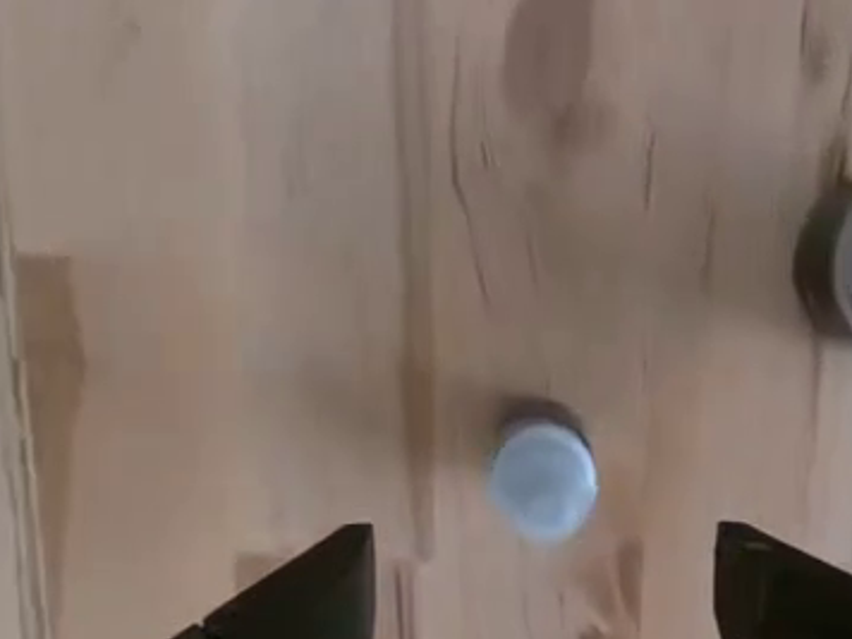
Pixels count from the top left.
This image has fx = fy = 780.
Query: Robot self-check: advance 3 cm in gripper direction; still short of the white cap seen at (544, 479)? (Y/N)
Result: N
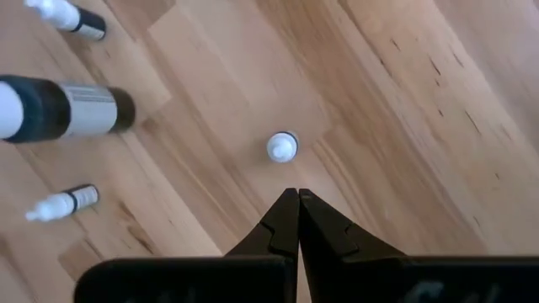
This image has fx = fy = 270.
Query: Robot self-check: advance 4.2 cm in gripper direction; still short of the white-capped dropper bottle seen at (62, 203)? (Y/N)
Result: Y
